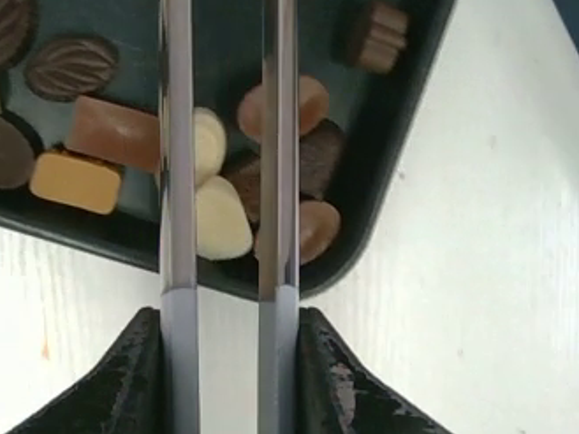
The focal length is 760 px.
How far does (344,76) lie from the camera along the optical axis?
31.5cm

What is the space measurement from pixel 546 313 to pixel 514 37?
0.126 metres

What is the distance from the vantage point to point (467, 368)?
13.87 inches

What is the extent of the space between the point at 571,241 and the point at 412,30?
0.126m

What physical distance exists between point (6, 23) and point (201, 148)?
8.4cm

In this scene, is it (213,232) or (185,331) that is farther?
(213,232)

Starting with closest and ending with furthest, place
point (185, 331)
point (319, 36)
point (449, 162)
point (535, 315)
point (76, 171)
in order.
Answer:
point (185, 331)
point (76, 171)
point (319, 36)
point (449, 162)
point (535, 315)

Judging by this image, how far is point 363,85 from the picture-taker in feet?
1.035

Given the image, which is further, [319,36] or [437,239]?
[437,239]

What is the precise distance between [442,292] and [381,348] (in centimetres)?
3.7

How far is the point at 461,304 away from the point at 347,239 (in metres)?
0.073

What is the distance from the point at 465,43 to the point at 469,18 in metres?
0.010

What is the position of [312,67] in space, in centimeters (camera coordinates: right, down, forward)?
(0.9, -6.1, 31.1)

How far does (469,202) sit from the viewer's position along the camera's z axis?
0.338 meters

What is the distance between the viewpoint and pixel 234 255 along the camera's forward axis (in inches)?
11.78

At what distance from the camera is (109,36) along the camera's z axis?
0.292 m

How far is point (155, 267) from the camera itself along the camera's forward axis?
28.7 centimetres

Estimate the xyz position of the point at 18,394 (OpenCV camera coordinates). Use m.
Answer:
(-0.113, 0.074, 0.310)

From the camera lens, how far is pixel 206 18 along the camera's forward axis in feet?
0.979

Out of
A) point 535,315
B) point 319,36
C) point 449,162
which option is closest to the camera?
point 319,36

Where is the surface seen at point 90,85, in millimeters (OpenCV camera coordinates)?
(-75, -49, 280)

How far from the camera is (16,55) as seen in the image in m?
0.277

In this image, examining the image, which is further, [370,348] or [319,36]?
[370,348]
